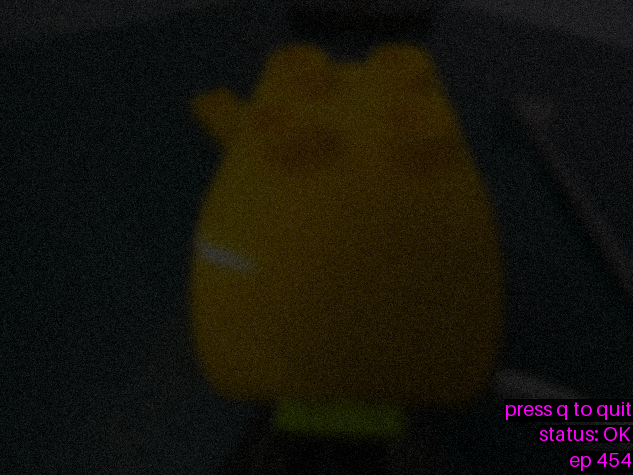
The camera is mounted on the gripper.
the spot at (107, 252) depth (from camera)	15.3 centimeters.
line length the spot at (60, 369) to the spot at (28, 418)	1.6 centimeters.
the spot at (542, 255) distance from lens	13.3 centimeters.
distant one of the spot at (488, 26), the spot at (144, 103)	The spot at (488, 26).
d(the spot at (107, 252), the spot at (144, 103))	17.5 centimeters.
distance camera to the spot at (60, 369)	11.7 centimeters.
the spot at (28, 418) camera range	10.7 centimeters.
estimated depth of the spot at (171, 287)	13.7 centimeters.
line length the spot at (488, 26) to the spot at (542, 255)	37.2 centimeters.
